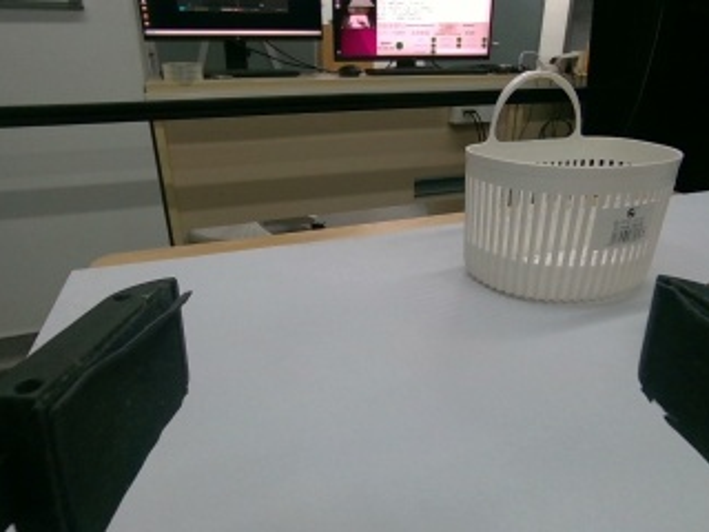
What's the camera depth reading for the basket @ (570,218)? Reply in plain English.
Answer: That's 32 cm.
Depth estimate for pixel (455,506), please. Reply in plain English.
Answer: 19 cm from the camera.
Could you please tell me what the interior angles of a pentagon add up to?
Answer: The interior angles of a pentagon add up to 540 degrees.
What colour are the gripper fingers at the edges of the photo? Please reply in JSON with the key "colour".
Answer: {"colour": "black"}
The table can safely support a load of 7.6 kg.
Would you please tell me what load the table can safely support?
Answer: 7.6 kg
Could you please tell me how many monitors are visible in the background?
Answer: Two monitors
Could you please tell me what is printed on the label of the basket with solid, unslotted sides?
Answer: The basket's sides are slotted, not solid.
